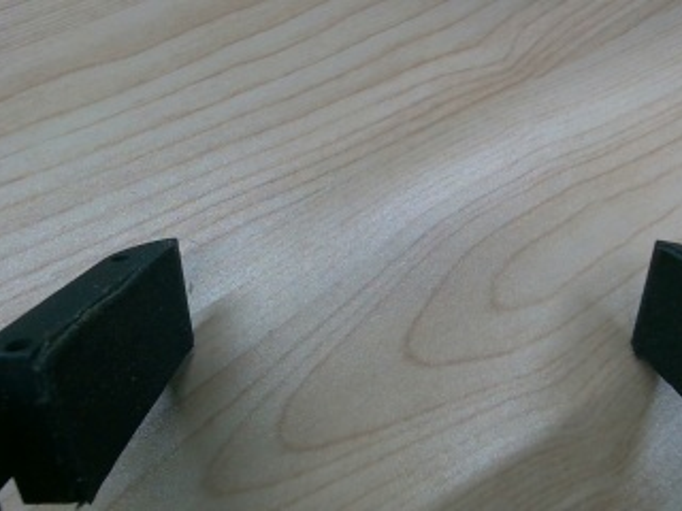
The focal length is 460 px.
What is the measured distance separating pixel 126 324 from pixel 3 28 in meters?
0.122

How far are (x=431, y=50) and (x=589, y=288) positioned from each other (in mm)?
77

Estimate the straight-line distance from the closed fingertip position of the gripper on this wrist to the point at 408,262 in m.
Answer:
0.012

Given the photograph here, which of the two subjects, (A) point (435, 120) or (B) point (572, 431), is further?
(A) point (435, 120)

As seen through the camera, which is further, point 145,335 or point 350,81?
point 350,81

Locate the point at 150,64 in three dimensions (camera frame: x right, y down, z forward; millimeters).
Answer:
(-52, -52, 129)

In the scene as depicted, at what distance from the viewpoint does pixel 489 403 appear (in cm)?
8.8

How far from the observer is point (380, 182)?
11.0 centimetres

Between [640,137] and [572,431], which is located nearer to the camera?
[572,431]

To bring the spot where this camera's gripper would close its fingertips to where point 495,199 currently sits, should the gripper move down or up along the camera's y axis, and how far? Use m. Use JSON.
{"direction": "up", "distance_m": 0.020}

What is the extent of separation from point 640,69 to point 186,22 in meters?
0.129

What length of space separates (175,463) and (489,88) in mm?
114

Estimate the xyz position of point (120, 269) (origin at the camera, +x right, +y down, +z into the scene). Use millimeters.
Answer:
(-33, 2, 71)

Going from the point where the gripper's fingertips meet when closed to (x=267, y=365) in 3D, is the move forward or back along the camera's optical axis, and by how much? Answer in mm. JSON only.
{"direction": "back", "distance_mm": 18}

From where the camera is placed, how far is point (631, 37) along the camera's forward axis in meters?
0.126

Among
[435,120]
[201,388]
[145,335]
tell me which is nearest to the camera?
[145,335]

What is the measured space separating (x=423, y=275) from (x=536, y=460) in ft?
0.137

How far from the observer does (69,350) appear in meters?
0.057

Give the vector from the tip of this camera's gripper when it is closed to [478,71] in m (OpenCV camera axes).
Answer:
(0.019, -0.057, 0.012)

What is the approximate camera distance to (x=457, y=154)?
0.368 ft

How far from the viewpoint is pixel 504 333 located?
3.67 inches

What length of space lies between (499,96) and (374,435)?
90mm

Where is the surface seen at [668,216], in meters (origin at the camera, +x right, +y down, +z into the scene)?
(0.076, -0.009, 0.102)

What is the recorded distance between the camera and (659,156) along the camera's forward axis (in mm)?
109

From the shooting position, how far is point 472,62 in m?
0.124

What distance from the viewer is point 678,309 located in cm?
7.0

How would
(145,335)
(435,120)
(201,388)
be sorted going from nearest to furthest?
1. (145,335)
2. (201,388)
3. (435,120)
